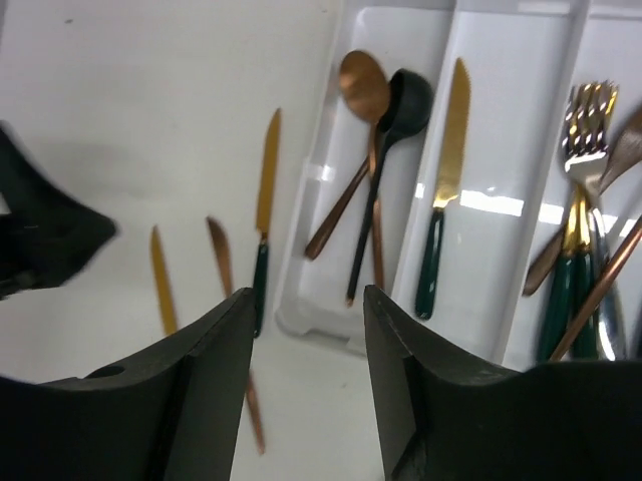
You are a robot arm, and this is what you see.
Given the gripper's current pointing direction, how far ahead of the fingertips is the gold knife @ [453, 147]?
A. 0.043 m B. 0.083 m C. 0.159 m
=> C
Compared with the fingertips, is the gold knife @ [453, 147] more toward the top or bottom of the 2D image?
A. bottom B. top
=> B
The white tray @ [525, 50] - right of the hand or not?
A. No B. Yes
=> B
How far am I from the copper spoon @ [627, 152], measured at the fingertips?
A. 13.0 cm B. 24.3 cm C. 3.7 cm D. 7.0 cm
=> B
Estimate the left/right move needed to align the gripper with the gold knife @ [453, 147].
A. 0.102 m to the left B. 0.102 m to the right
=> B
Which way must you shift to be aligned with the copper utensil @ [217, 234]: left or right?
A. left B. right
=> A
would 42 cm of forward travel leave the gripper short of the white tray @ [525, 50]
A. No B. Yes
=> A
